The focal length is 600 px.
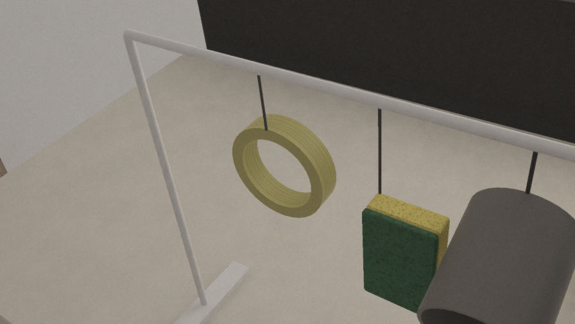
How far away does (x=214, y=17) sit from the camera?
4.594 feet

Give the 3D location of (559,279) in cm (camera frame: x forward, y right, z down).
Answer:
(38.3, 17.3, 7.5)

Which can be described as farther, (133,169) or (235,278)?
(133,169)

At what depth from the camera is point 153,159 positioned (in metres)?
1.087

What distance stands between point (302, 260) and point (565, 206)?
40.0cm

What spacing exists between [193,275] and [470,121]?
47.2cm

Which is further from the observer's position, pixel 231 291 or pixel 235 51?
pixel 235 51

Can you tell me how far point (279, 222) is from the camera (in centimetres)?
93.0

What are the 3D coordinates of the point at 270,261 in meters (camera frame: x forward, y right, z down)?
(0.867, -0.024, 0.144)

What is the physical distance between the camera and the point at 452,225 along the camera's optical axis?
0.888m

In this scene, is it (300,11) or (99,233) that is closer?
(99,233)

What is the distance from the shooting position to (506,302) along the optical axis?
1.194 ft

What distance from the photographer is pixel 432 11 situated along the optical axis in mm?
1073

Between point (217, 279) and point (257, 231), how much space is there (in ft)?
0.376

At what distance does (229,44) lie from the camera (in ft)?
4.664

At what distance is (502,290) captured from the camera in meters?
0.368

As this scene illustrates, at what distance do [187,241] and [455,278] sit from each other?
0.412 meters
